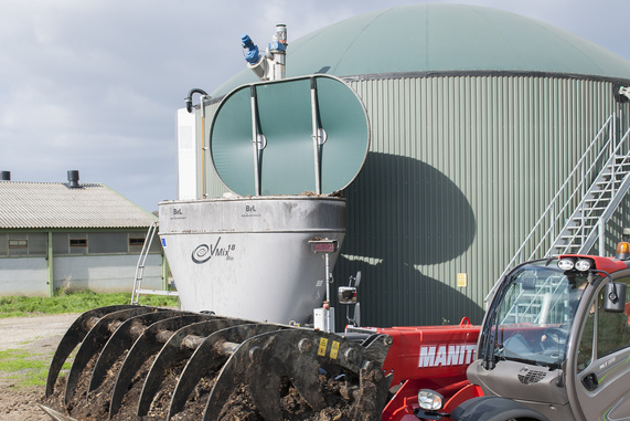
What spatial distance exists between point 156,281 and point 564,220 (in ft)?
66.8

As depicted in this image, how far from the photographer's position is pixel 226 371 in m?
4.57

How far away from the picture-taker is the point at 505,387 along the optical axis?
5700mm

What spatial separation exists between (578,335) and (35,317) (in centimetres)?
2237

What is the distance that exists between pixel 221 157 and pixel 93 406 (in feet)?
33.9

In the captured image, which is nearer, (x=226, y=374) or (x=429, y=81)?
(x=226, y=374)

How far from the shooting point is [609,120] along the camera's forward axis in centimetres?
1700

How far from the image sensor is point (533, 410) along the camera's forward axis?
17.8ft

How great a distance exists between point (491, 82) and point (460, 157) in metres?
1.68

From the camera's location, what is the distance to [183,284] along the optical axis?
45.4 feet

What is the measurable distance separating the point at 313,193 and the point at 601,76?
7.55 m

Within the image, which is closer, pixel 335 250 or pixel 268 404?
pixel 268 404

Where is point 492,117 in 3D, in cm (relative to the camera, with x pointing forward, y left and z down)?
(1613, -369, -191)

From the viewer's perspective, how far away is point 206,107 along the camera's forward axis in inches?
727

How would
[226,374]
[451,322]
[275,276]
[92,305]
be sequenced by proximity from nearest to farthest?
[226,374]
[275,276]
[451,322]
[92,305]

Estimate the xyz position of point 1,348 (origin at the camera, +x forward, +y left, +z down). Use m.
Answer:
(17.12, 6.97, 3.08)

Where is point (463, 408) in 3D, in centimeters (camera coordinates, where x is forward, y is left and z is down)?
(534, -105, 140)

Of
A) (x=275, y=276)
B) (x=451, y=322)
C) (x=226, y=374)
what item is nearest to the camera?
(x=226, y=374)

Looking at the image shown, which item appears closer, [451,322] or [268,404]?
[268,404]

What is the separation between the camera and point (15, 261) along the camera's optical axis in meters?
29.4

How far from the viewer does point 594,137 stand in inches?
664

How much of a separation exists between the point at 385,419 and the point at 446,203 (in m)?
10.6

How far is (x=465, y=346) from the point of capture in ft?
20.8
